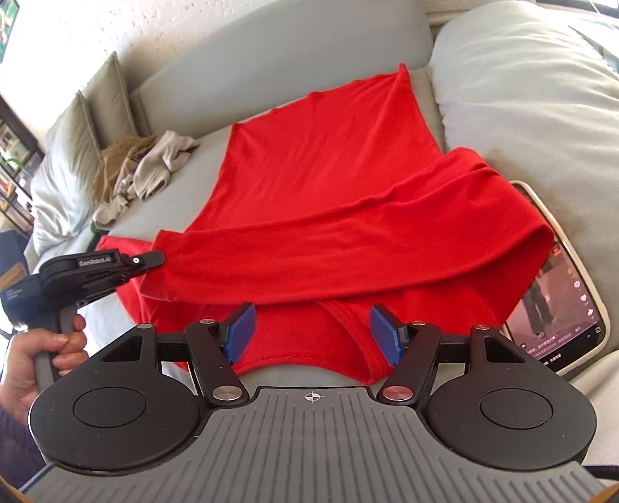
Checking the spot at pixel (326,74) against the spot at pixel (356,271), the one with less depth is the spot at pixel (356,271).
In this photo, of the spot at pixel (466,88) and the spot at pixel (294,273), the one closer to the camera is the spot at pixel (294,273).
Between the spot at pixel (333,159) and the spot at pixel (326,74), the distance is 31.3 cm.
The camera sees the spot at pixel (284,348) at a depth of 22.2 cm.
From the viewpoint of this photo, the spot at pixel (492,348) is 7.5 cm away.
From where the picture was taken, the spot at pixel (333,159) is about 37.4 cm away.
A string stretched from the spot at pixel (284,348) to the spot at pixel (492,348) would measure 17.6 cm.
